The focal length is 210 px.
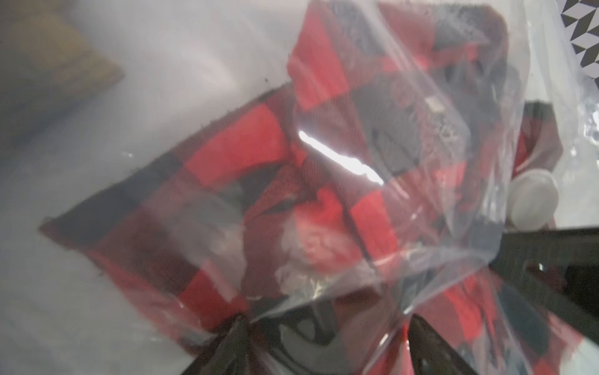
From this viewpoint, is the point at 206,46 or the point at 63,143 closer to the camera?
the point at 63,143

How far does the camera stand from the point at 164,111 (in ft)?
0.296

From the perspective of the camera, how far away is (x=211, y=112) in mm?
96

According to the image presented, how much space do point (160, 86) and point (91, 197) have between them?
0.050m

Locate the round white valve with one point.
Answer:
(531, 198)

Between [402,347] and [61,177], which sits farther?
[402,347]

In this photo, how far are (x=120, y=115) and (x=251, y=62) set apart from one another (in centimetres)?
5.9

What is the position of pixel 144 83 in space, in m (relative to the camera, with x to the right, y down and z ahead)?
(-0.069, -0.043, 0.088)

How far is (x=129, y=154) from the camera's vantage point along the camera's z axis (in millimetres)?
85

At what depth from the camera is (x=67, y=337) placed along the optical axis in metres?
0.077

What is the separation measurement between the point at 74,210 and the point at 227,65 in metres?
0.083

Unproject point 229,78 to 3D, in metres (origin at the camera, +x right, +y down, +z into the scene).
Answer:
(-0.037, -0.051, 0.099)

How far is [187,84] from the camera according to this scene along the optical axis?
0.094 meters

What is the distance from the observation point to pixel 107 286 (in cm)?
8.3

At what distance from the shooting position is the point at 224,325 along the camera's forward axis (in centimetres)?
9.0

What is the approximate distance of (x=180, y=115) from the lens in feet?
0.303
